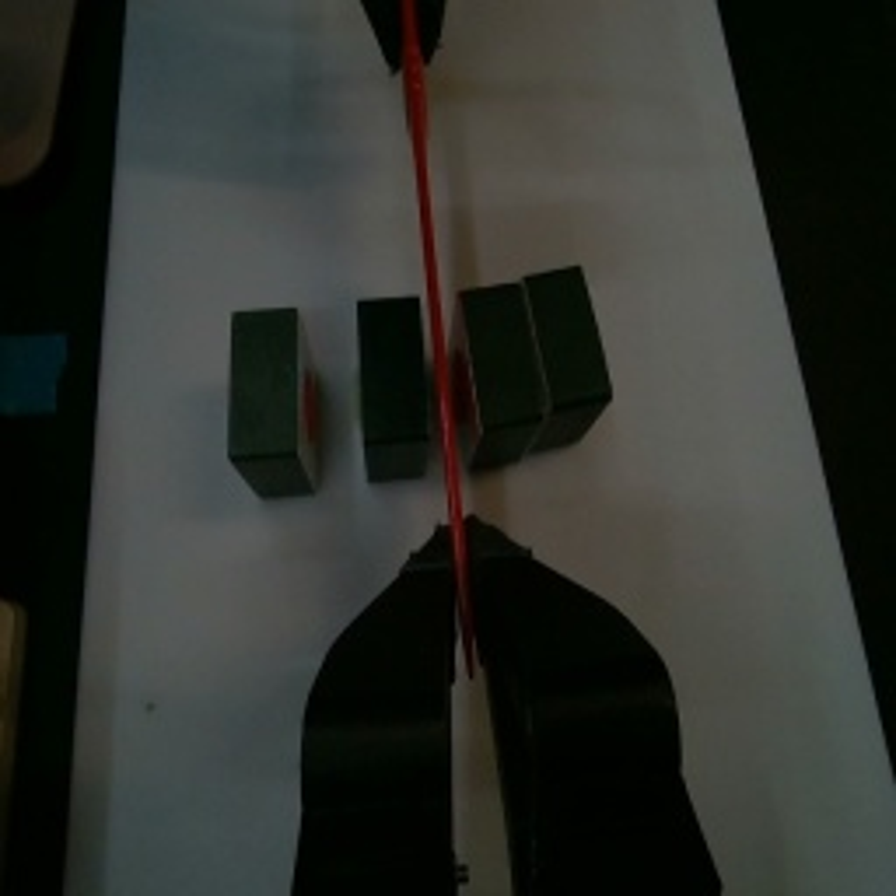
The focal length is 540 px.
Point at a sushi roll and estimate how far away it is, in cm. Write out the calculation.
Position in the image: (393, 386)
Opposite edges: (360, 391), (423, 388)
Size in the image = √((423 − 360)² + (391 − 388)²) = 63 px
Actual size ≈ 1.7 cm
Depth = focal length × actual size / size in the image = 540 × 1.7 / 63 = 14.6 cm
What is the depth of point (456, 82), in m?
0.219
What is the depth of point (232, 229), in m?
0.196
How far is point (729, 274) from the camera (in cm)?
20.2
